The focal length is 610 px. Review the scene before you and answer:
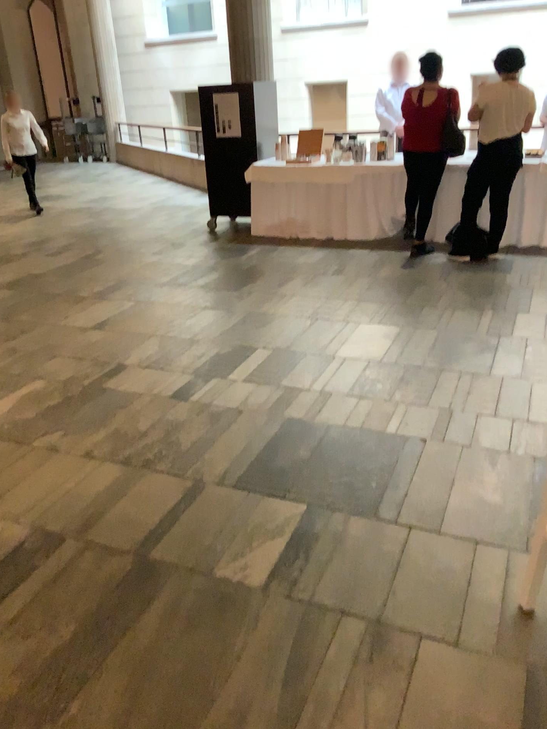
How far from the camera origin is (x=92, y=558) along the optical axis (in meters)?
2.14

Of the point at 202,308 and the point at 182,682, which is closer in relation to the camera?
the point at 182,682

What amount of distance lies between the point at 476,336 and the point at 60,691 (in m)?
2.98

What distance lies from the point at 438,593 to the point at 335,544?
15.2 inches

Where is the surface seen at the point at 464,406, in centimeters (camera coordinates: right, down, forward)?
(93, 20, 298)

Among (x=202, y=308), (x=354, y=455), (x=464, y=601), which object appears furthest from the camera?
(x=202, y=308)

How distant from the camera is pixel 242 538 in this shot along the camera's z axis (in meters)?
2.19

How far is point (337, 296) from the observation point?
4.66 m

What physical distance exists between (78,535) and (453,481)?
4.74ft

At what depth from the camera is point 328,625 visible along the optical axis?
5.96 ft

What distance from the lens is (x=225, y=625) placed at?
6.03 feet

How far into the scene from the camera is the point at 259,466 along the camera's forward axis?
8.52 ft

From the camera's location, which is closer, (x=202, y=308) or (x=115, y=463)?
(x=115, y=463)

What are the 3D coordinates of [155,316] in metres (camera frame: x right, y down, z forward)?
(-0.85, -0.34, 4.42)

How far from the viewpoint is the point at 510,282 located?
188 inches

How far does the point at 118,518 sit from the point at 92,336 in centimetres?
203

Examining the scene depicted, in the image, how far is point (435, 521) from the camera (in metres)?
2.22

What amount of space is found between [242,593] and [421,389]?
1611 mm

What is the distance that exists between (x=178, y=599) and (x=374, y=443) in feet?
3.74

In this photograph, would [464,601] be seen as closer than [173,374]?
Yes

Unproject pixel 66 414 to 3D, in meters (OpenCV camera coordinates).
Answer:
(-1.05, 0.25, 3.11)

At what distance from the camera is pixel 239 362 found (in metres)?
3.61

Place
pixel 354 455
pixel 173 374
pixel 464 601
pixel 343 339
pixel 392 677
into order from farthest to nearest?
pixel 343 339, pixel 173 374, pixel 354 455, pixel 464 601, pixel 392 677
